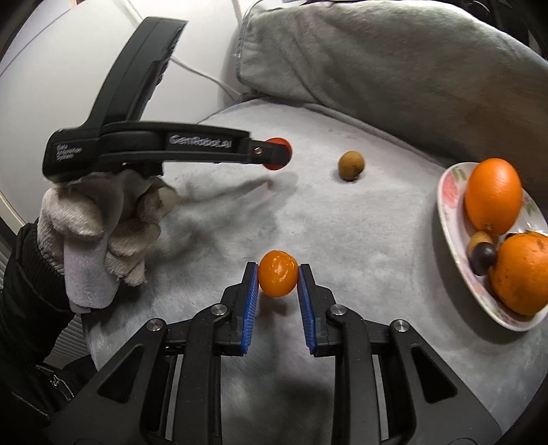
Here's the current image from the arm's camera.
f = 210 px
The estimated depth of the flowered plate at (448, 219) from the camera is twelve centimetres.
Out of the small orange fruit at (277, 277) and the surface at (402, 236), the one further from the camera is the surface at (402, 236).
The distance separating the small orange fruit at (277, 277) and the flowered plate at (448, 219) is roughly fourteen centimetres.
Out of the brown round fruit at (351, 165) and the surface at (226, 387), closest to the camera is the surface at (226, 387).
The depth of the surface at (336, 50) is twenty-one centimetres.
